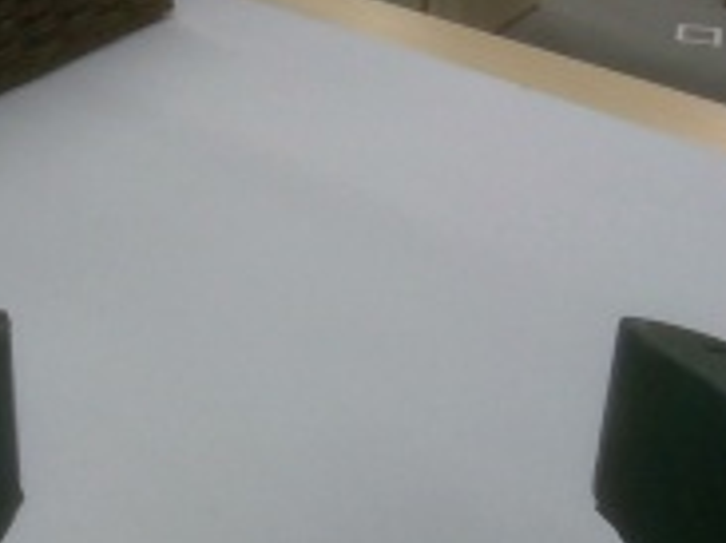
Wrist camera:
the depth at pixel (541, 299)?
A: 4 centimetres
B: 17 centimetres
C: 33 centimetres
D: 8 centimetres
C
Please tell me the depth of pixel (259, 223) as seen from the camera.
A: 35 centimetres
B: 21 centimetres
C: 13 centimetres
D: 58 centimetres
A
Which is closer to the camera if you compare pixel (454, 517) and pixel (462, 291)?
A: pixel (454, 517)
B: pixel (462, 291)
A
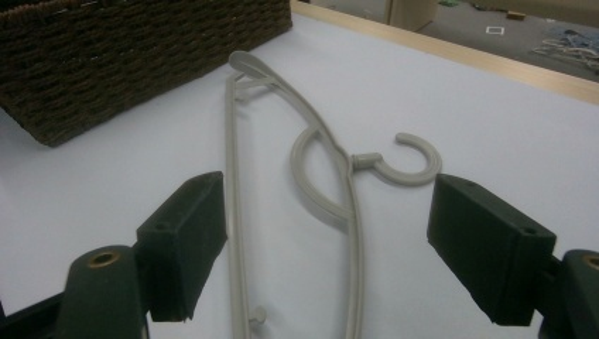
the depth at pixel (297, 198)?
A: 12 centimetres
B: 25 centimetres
B
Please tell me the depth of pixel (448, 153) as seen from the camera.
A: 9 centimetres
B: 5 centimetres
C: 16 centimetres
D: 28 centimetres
D
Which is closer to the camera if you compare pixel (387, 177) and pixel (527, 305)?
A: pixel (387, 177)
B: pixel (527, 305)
B
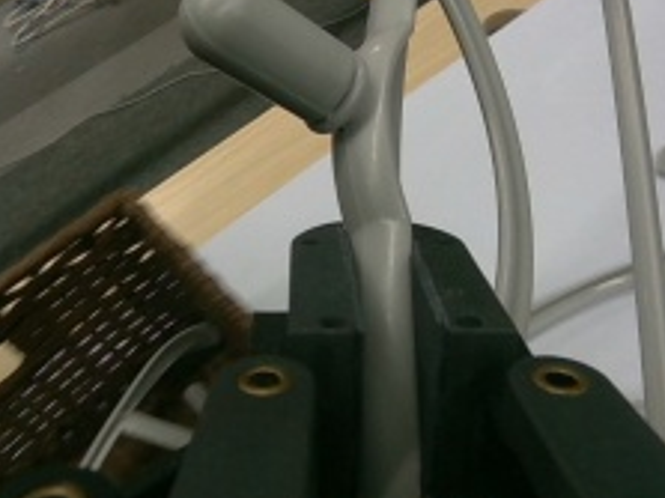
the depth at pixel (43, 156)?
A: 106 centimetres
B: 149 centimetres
B
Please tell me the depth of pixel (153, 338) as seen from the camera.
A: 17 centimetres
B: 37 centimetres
B
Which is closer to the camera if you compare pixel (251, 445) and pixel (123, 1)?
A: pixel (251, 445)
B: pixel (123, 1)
A
